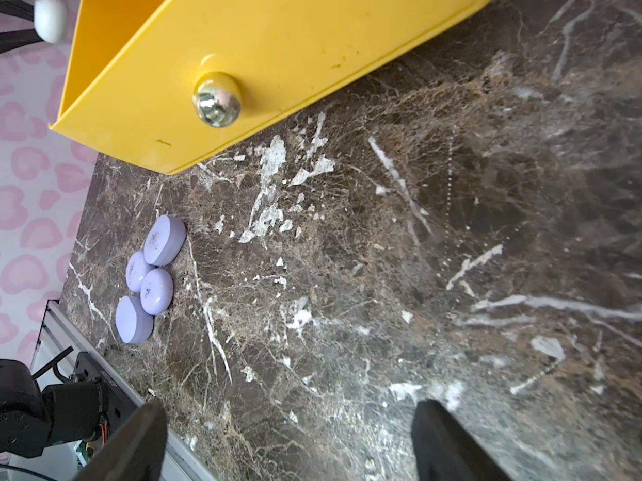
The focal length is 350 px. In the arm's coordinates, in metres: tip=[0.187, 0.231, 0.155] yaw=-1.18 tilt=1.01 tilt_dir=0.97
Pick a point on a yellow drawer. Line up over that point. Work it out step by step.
Yellow drawer: pixel (286, 2)
Spot straight below the gripper: (454, 388)
Gap right in the image ~ 0.007 m, after correcting for the viewing angle (in raw pixels, the point is left of the landing spot)
Gap up in the image ~ 0.129 m
Image right, in the arm's axes = (cos(yaw), sin(yaw)) = (cos(-1.18), sin(-1.18)) = (0.381, -0.925)
Image up, in the arm's axes = (-sin(yaw), cos(yaw)) = (0.925, 0.381)
Move = gap right * image right + gap up * image up = 0.007 * (0.381, -0.925) + 0.129 * (0.925, 0.381) = (0.122, 0.043) m
Goal = tip + move = (0.187, 0.231) + (0.122, 0.043) = (0.309, 0.274) m
Length of the move = sqrt(0.122**2 + 0.043**2) = 0.129 m
Already lined up (within 0.02 m)? 0.129 >= 0.02, so no
